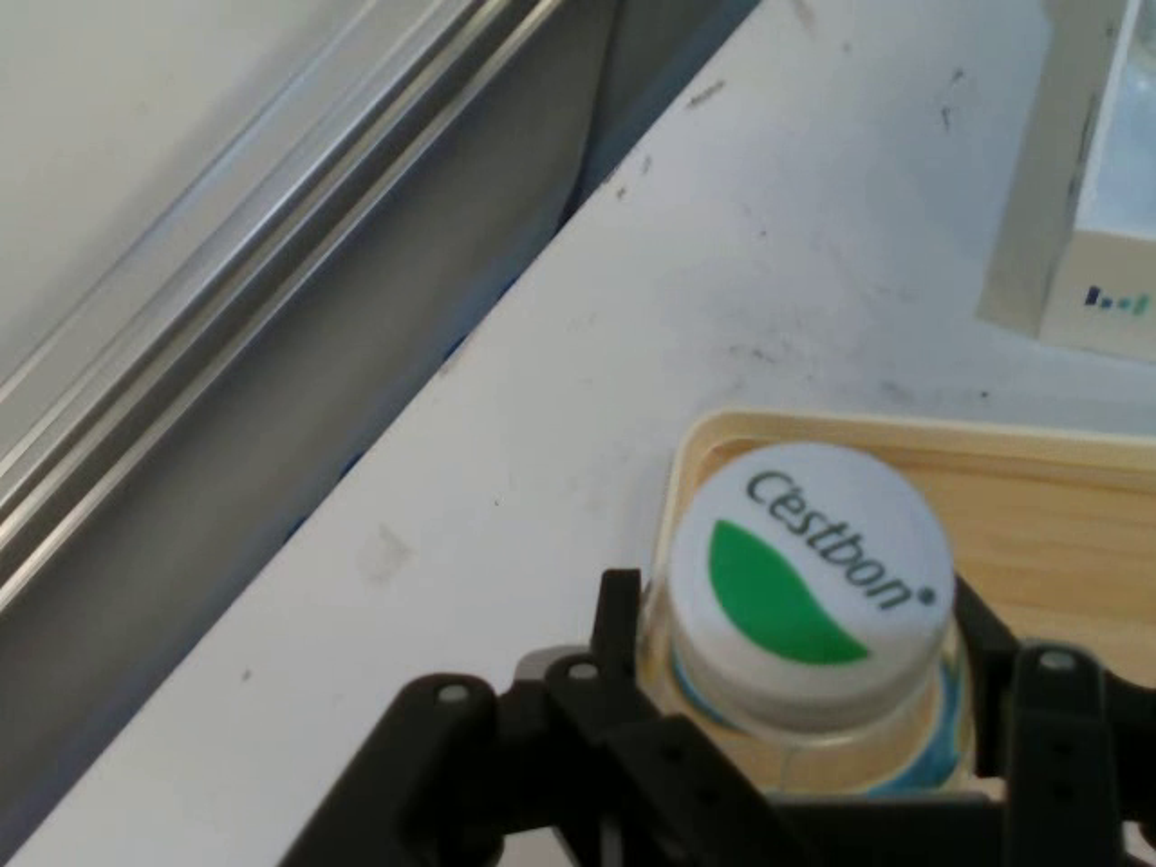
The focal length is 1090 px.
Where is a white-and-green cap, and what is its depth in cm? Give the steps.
Position in the image: (813, 577)
Edge pixels: (811, 443), (811, 730)
Size in pixels = 730 - 443 = 287 px
Actual size ≈ 4.0 cm
Distance from the camera = focal length × actual size / size in pixels = 1090 × 4.0 / 287 = 15.2 cm
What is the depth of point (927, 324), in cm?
40.5
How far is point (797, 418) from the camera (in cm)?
39.1
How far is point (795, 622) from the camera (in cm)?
13.9
